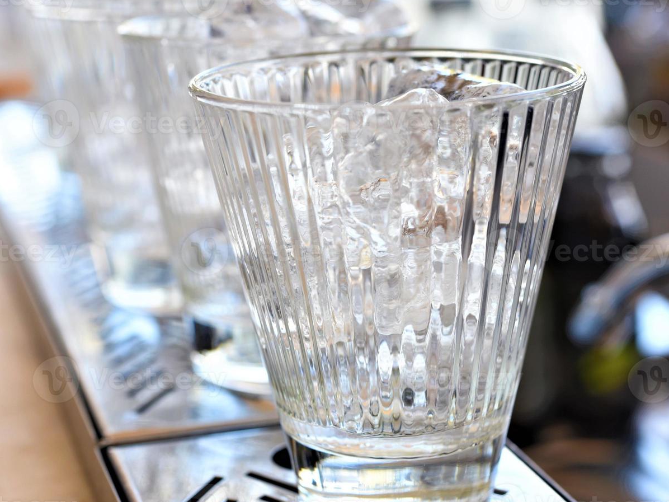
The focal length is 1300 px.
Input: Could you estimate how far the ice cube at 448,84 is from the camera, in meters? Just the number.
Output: 0.310
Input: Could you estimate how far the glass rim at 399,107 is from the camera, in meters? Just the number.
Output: 0.268
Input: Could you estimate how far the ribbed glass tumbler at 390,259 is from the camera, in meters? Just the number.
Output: 0.285
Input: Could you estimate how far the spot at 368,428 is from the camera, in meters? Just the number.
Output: 0.299
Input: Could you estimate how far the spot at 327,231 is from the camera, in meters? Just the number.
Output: 0.284
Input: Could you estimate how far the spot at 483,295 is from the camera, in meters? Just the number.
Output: 0.295
